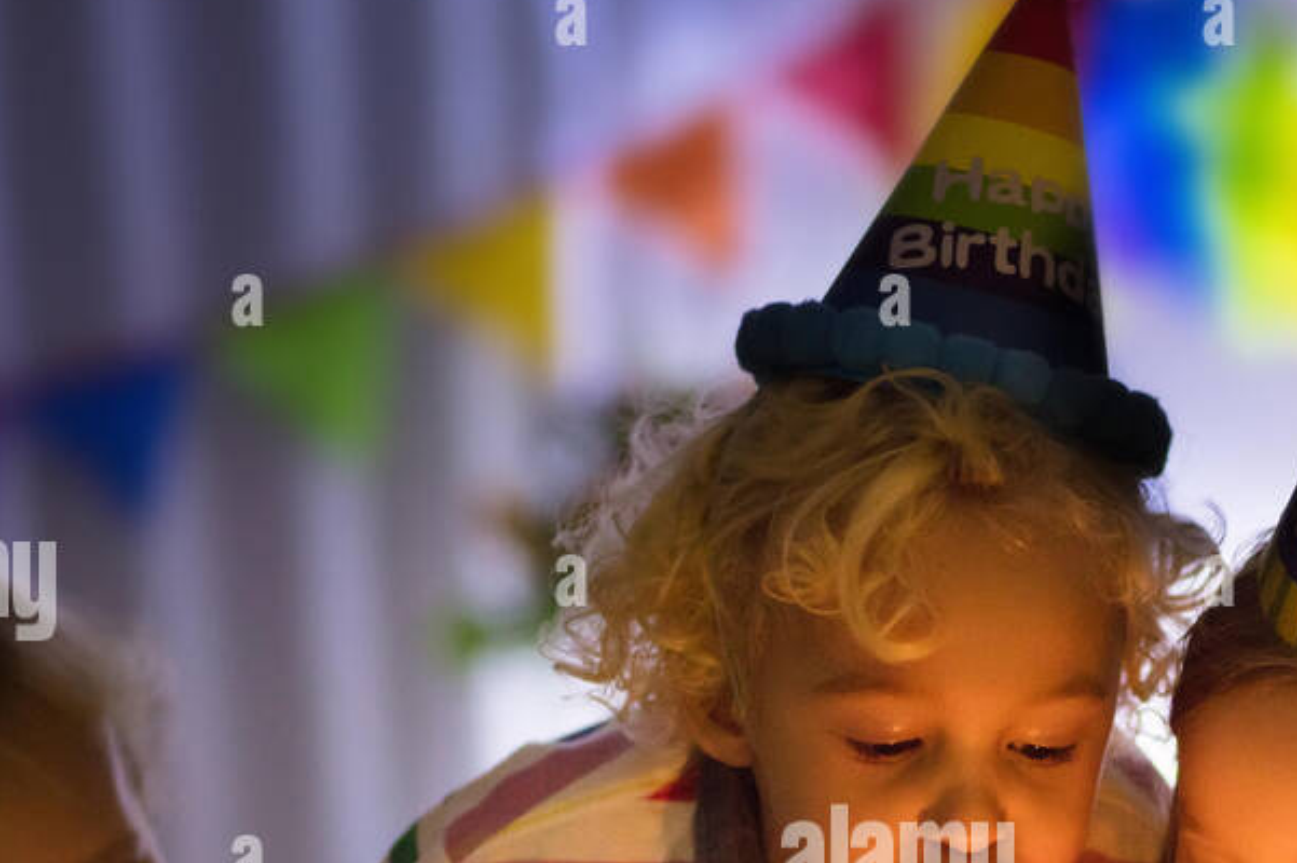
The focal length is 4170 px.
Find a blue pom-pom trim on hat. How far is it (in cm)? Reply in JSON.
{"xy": [963, 361], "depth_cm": 155.2}
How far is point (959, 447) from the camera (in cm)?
153.5
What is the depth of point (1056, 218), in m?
1.579
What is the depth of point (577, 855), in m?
1.644
